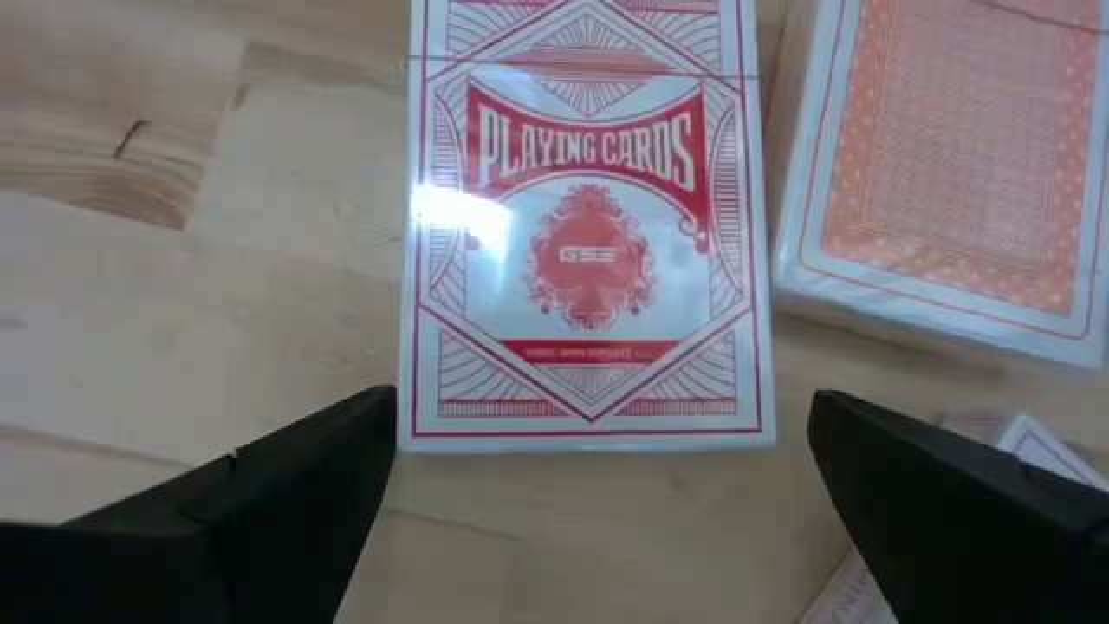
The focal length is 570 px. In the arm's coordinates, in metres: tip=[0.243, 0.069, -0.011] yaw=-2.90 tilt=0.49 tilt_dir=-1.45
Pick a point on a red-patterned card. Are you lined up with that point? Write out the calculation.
Red-patterned card: pixel (586, 345)
Spot straight below the gripper: (612, 411)
Offset right in the image: about -0.006 m
Offset up in the image: about 0.012 m
Image right, in the arm's axes = (cos(yaw), sin(yaw)) = (cos(-2.90), sin(-2.90)) = (-0.971, -0.239)
Image up, in the arm's axes = (-sin(yaw), cos(yaw)) = (0.239, -0.971)
Move = offset right * image right + offset up * image up = -0.006 * (-0.971, -0.239) + 0.012 * (0.239, -0.971) = (0.009, -0.010) m
New position = tip + move = (0.243, 0.069) + (0.009, -0.010) = (0.252, 0.059) m
Length of the move = sqrt(0.009^2 + (-0.010)^2) = 0.013 m
Lined up (within 0.02 m)? 0.013 < 0.02, so yes
